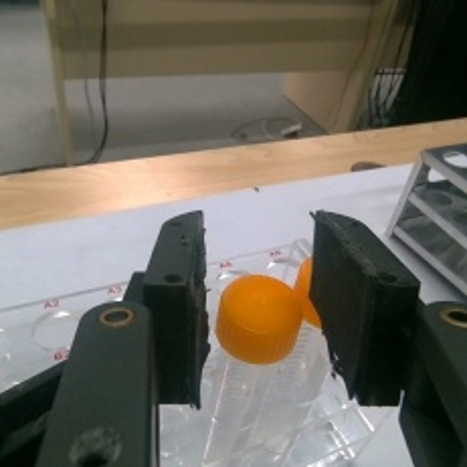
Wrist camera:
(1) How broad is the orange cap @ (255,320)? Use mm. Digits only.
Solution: 19
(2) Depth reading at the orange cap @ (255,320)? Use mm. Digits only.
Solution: 104
